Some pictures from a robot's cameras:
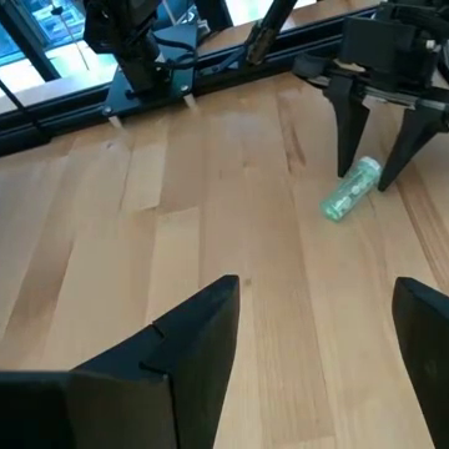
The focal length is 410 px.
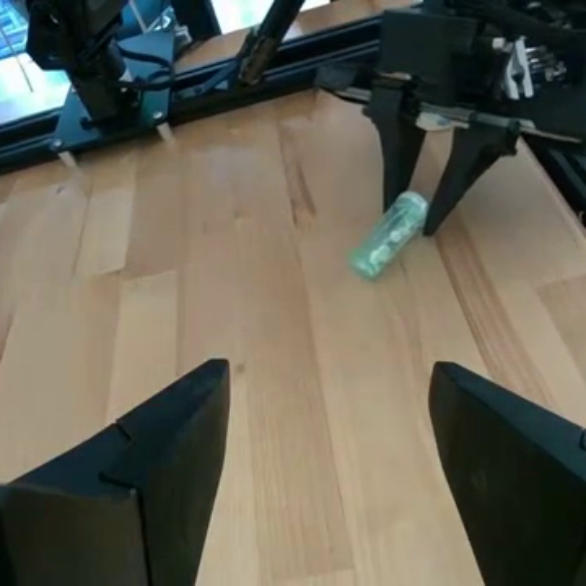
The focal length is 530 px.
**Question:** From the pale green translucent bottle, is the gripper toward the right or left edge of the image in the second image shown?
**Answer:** Left

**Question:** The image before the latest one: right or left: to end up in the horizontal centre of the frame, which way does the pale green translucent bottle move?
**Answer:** Left

